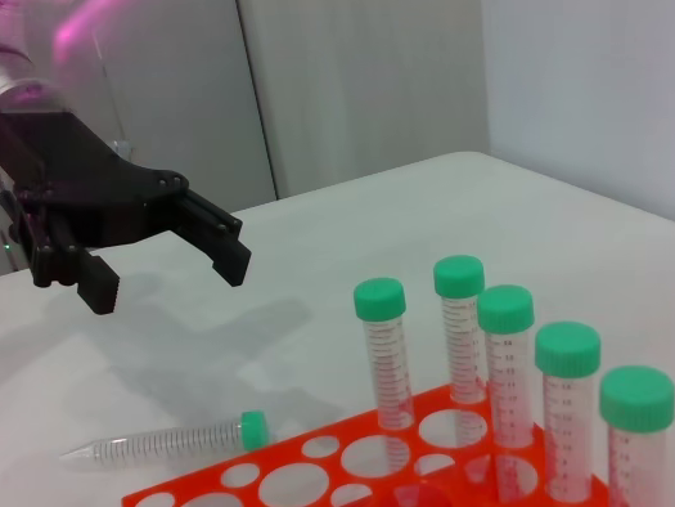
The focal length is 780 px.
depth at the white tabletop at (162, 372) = 51.9 cm.
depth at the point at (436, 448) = 30.0 cm.
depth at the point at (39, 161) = 38.3 cm.
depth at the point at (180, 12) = 212.3 cm.
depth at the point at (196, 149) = 226.7 cm.
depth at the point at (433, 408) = 32.6 cm.
